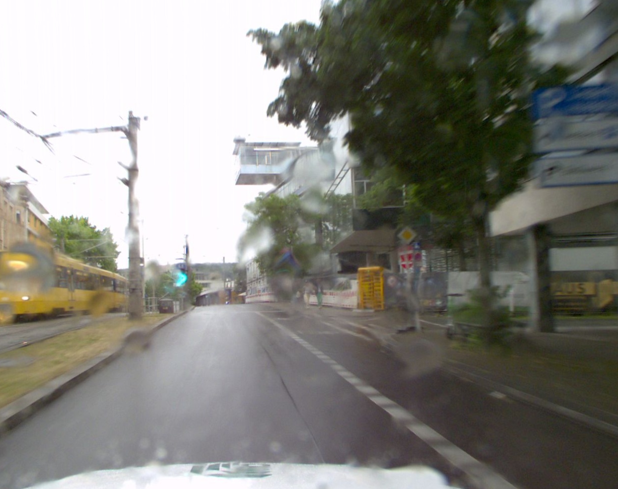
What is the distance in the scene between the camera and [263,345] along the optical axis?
40.1ft

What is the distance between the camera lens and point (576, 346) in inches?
434

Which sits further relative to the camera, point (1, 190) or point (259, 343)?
point (1, 190)

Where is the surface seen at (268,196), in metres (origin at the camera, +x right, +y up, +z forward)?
(-4.36, 4.63, 48.60)

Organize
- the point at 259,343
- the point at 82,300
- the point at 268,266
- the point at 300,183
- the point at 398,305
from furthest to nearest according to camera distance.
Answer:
the point at 300,183 → the point at 268,266 → the point at 82,300 → the point at 398,305 → the point at 259,343

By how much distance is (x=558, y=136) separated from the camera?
313 inches

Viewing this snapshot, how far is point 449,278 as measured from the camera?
2435 cm

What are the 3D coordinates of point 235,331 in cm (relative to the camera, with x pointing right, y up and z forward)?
(-258, -292, 1625)

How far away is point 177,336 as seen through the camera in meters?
14.0

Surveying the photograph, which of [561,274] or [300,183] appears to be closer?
[561,274]

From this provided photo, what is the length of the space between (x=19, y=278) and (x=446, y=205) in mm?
19047

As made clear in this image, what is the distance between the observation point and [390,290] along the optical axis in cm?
2645

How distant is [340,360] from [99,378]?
15.8ft

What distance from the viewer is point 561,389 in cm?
714

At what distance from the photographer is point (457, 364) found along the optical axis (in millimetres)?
9134

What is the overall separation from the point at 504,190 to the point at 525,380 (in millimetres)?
5160

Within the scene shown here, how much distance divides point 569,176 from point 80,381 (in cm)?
791

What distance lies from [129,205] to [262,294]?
38974mm

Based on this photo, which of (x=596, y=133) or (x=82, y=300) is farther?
(x=82, y=300)

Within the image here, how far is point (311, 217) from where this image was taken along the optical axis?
50.5m

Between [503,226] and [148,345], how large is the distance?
1125 centimetres

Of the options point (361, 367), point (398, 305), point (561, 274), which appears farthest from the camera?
point (398, 305)

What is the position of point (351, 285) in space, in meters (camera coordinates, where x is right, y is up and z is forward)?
(2.20, -2.38, 29.00)
